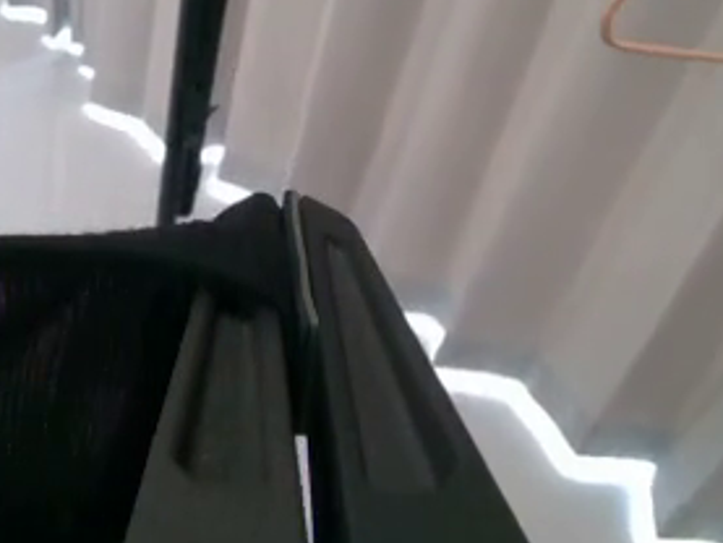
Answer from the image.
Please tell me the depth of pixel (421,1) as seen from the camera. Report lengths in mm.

It's roughly 1350 mm from the lens.

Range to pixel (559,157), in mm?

Somewhere near 1296 mm.

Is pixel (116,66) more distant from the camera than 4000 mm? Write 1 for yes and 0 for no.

0

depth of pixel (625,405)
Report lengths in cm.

138 cm from the camera.

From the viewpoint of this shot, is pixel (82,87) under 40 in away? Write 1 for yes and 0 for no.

0

